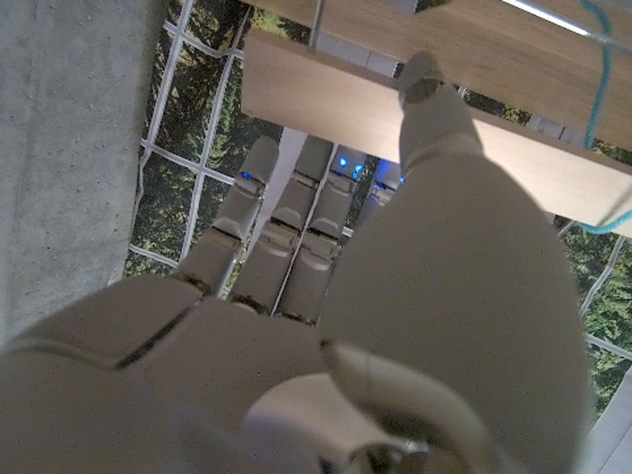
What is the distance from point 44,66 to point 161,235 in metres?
0.290

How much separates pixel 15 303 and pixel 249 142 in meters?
0.481

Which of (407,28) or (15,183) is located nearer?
(407,28)

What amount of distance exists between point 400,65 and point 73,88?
0.535m

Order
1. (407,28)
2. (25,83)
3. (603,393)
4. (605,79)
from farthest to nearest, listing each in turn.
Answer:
(603,393)
(25,83)
(407,28)
(605,79)

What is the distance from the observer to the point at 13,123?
44.2 centimetres

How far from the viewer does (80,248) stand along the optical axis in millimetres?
615

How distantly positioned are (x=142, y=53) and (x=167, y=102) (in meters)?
0.092

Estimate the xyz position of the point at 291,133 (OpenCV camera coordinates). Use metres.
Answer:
(-0.043, -0.173, 0.540)

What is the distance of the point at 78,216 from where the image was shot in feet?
1.924

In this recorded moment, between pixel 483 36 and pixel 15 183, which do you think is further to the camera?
pixel 15 183

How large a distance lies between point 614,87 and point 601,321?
0.371 metres

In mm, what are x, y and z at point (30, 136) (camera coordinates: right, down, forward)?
(-428, -139, 468)

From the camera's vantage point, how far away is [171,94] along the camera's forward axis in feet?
1.885

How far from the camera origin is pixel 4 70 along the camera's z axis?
0.414 meters

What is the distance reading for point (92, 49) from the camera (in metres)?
0.508

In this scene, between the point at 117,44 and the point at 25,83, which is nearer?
the point at 25,83

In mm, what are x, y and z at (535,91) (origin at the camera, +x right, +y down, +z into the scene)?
(303, -185, 395)

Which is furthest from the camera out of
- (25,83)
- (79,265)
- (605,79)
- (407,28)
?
(79,265)

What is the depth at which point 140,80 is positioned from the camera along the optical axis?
1.920ft

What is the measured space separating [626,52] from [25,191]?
2.573 ft

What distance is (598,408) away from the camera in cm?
49.8

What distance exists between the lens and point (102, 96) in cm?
54.8
